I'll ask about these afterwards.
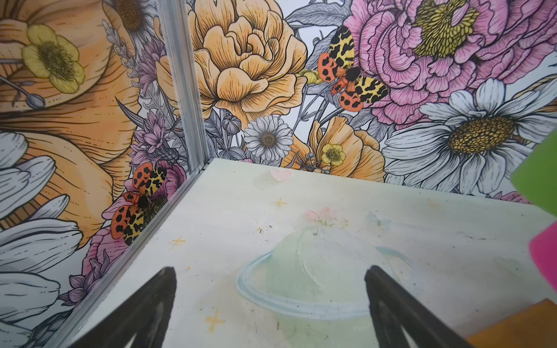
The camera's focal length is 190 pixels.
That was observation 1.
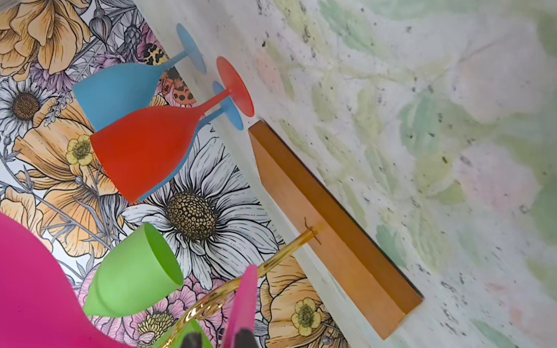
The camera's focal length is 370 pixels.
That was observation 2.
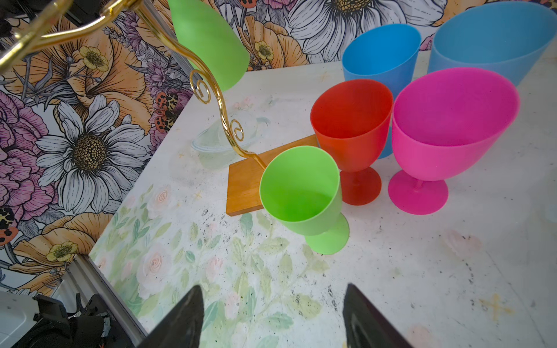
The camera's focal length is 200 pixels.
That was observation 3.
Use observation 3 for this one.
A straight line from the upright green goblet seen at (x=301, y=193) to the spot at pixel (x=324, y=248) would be 11.0 centimeters long.
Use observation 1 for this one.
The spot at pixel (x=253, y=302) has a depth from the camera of 26.1 centimeters.
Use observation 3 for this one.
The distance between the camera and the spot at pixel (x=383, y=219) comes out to 30.2 centimeters.
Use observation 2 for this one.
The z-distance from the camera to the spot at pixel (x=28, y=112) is 66.6 centimeters.
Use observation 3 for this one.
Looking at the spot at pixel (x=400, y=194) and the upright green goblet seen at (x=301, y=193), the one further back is the spot at pixel (x=400, y=194).
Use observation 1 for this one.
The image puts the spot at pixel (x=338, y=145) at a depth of 47.7 centimeters.
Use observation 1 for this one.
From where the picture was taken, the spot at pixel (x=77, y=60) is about 24.7 centimeters away.
